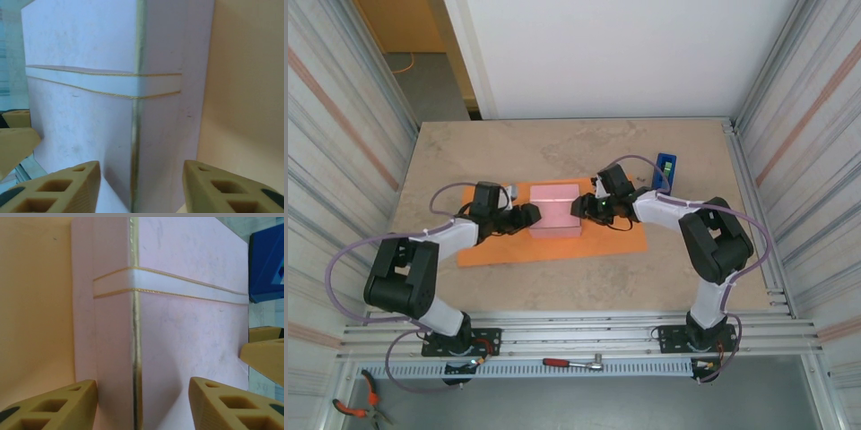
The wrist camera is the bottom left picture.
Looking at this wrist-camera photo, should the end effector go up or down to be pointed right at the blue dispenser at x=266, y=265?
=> up
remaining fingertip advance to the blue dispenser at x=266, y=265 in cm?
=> 30.0 centimetres
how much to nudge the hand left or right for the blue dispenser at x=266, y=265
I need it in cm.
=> 25.7 centimetres to the right
